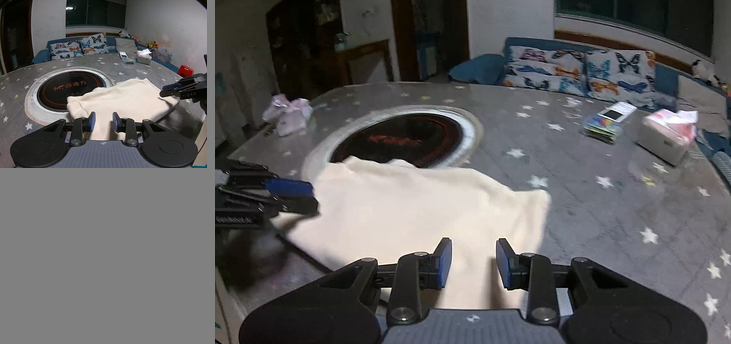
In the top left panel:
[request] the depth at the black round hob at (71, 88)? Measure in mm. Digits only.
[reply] 296
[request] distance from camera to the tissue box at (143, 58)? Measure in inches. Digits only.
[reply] 20.6
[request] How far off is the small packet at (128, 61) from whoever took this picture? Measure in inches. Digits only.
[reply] 19.8
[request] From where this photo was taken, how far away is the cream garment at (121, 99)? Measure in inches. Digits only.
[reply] 8.9
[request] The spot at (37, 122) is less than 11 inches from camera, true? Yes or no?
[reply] yes
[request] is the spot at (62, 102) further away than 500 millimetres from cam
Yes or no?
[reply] no
